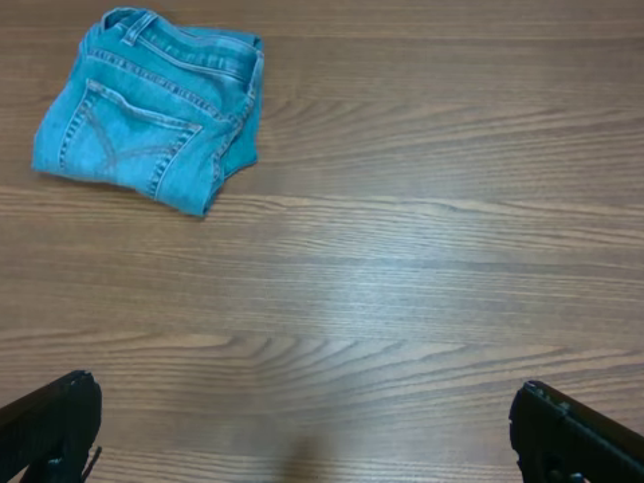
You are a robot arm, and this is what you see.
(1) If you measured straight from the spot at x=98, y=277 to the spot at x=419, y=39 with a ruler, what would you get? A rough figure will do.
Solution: About 48 centimetres.
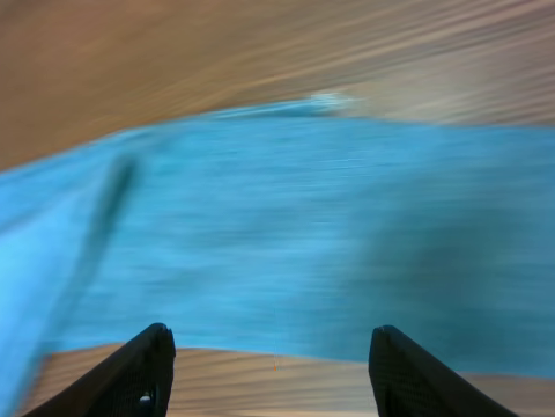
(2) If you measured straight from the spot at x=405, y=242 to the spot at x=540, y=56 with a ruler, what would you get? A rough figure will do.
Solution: About 12 centimetres.
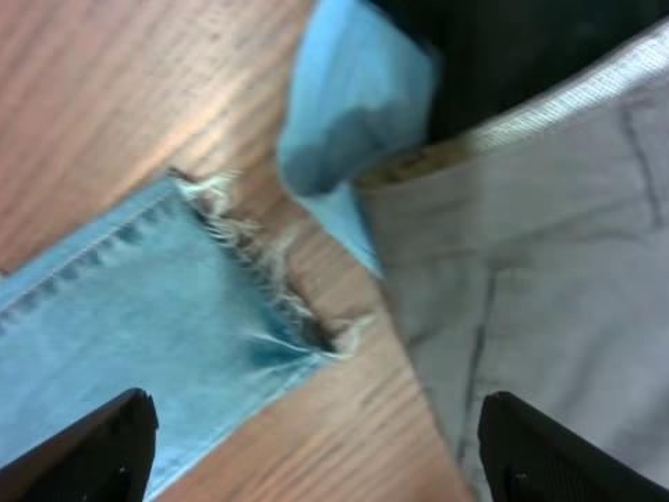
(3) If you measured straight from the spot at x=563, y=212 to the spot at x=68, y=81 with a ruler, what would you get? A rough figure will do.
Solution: About 21 centimetres.
